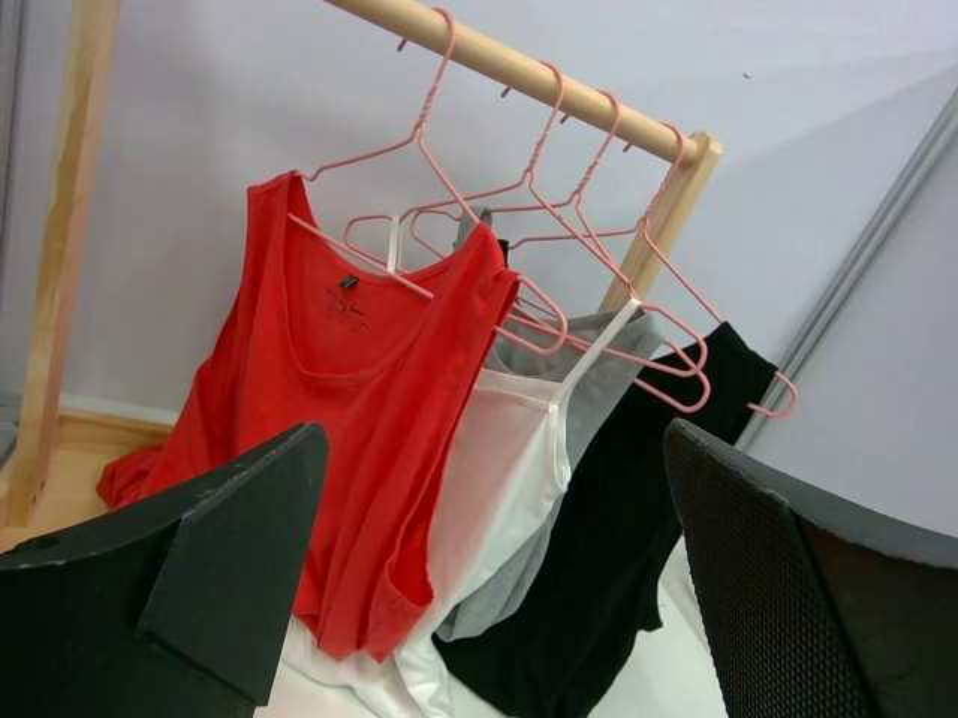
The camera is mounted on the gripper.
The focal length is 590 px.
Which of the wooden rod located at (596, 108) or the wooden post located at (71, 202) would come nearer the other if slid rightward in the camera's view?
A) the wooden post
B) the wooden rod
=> A)
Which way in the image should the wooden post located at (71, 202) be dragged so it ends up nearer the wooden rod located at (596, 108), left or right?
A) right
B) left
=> A)
